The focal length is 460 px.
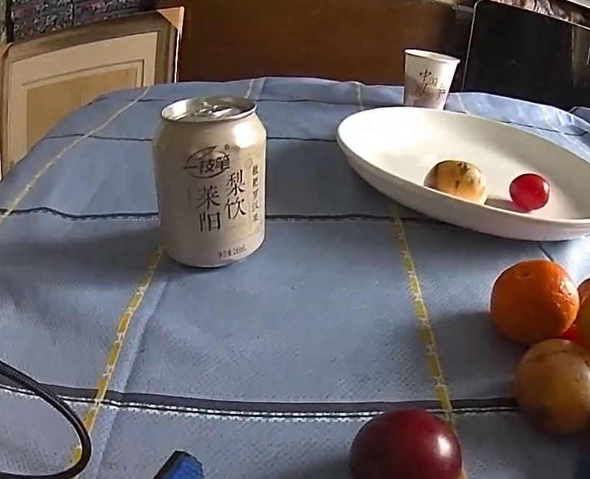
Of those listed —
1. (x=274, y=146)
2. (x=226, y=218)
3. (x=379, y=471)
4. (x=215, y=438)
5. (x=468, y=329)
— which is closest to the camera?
(x=379, y=471)

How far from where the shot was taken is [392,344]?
0.217 meters

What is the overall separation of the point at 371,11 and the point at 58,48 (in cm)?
96.2

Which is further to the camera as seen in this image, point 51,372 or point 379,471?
point 51,372

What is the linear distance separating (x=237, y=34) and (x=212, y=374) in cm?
128.9

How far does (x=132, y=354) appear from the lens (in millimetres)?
211

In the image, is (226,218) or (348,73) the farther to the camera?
(348,73)

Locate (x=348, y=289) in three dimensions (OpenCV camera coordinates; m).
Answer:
(0.030, 0.028, 0.255)

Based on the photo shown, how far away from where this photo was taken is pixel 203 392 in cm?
19.2

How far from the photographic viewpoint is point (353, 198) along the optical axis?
0.351 m

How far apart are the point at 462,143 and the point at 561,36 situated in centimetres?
109.7

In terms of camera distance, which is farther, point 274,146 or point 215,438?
point 274,146

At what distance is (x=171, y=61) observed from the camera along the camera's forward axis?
49.35 inches

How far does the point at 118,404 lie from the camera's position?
185 mm

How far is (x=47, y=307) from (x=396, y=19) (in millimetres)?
1314

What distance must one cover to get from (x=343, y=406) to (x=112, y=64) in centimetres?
135.6

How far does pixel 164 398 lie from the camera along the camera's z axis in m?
0.188

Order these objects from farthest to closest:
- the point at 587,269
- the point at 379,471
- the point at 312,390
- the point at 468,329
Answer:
the point at 587,269
the point at 468,329
the point at 312,390
the point at 379,471

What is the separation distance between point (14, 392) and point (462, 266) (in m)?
0.269

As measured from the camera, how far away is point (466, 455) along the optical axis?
0.160 m

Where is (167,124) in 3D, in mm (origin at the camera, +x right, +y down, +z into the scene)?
(-69, -63, 234)

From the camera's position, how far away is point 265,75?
1334 millimetres

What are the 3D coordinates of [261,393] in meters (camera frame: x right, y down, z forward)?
(-0.016, 0.066, 0.191)
